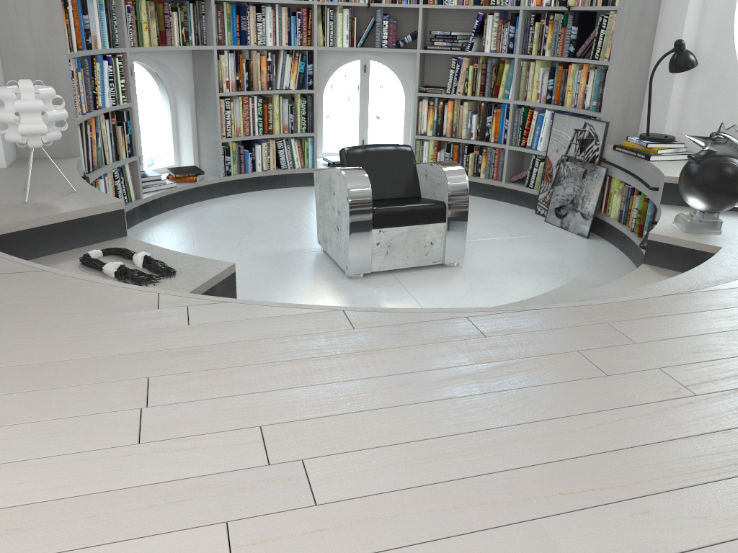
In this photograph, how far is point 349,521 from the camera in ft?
3.63

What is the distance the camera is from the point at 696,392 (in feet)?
5.04

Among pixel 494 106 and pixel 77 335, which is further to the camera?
pixel 494 106

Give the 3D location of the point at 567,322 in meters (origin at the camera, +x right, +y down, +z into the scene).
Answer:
(0.58, 0.19, 1.88)

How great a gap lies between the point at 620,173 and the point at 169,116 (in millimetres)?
13208

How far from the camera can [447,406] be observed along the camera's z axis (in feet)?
4.75

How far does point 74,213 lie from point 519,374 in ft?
6.95

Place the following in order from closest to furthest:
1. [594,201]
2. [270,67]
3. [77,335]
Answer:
[77,335] → [594,201] → [270,67]

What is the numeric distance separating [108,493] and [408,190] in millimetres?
3418

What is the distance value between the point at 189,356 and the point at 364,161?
9.35 ft

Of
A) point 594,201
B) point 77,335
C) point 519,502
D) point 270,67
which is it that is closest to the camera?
point 519,502

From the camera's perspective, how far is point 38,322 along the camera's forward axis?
70.0 inches

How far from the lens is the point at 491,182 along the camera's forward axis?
5842mm

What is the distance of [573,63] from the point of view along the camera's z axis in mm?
5235

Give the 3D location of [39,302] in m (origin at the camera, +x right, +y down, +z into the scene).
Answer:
(-0.98, 0.14, 1.90)

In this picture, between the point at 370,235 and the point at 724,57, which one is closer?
the point at 370,235

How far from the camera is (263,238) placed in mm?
4654

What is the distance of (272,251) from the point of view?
440 centimetres

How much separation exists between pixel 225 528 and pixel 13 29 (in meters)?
3.46

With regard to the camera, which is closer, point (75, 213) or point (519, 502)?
point (519, 502)

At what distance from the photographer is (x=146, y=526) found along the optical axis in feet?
3.55

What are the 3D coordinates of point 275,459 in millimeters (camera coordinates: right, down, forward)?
(-184, 397, 1257)

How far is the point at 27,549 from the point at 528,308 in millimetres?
1433
